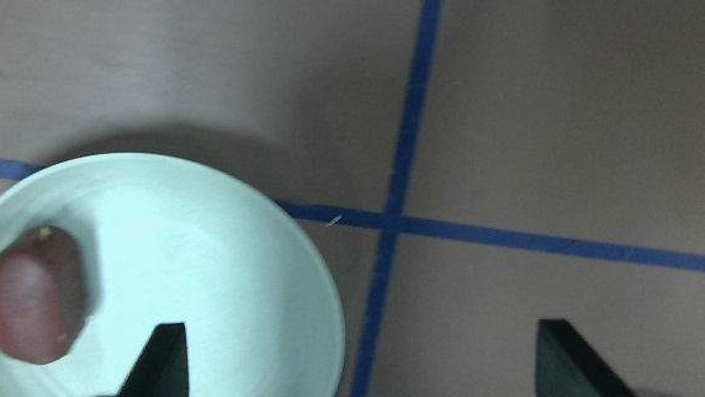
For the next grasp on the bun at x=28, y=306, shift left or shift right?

Left, judging by the image.

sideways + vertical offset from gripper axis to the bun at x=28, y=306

Shift 14.7 centimetres to the left and 3.7 centimetres down.

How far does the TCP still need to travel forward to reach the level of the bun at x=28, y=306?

The bun at x=28, y=306: 10.6 centimetres.

